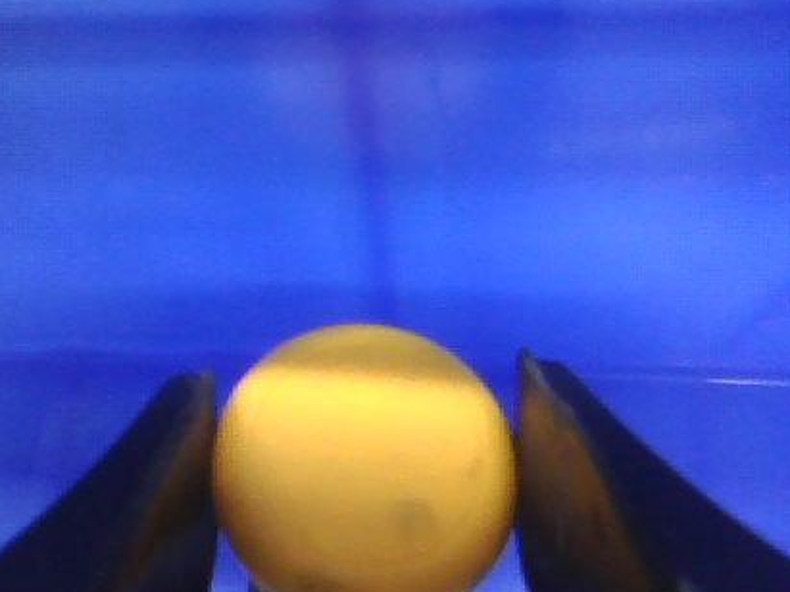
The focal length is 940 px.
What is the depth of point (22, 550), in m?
0.077
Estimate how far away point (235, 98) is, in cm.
9.6
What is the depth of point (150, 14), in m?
0.083
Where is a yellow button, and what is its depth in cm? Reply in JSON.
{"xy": [364, 473], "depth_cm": 9.4}
